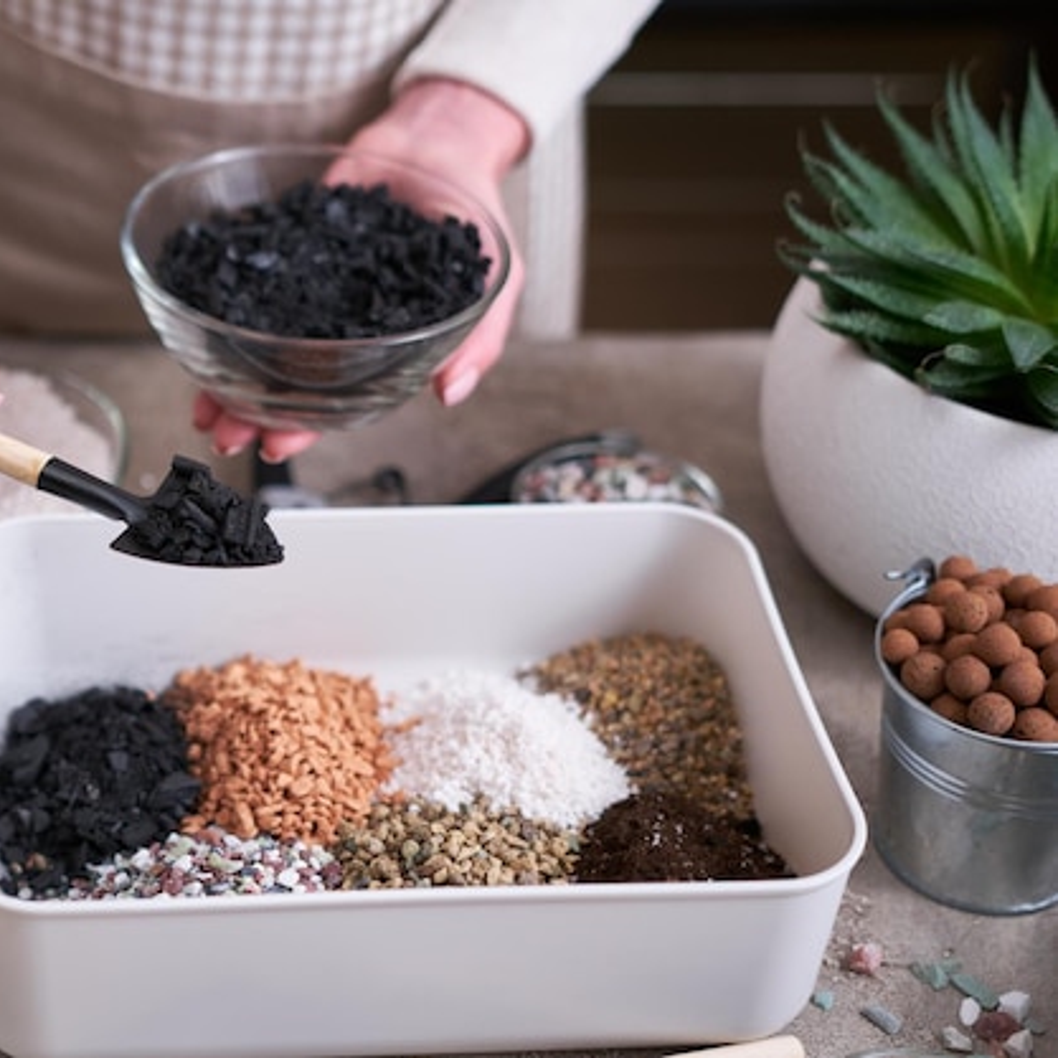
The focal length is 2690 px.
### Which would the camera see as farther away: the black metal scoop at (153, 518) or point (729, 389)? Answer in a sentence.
From the camera's viewpoint, the farther of the black metal scoop at (153, 518) and point (729, 389) is point (729, 389).

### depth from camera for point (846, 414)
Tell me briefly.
The scene depth at point (846, 414) is 98.6 centimetres.

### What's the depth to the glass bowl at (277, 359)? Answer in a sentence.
The glass bowl at (277, 359) is at a depth of 98.7 centimetres.

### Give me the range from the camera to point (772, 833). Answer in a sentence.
From where the picture was taken, point (772, 833) is about 92.2 centimetres away.

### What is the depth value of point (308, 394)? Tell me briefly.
Point (308, 394) appears at a camera distance of 100.4 centimetres.

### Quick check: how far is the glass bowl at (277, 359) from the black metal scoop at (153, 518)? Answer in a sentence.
The segment joining the glass bowl at (277, 359) and the black metal scoop at (153, 518) has a length of 11.3 centimetres.

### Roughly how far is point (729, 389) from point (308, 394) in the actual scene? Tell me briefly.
Point (729, 389) and point (308, 394) sit about 23.9 centimetres from each other.

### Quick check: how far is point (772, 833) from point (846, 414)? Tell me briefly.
Straight-line distance, point (772, 833) to point (846, 414): 16.4 centimetres.

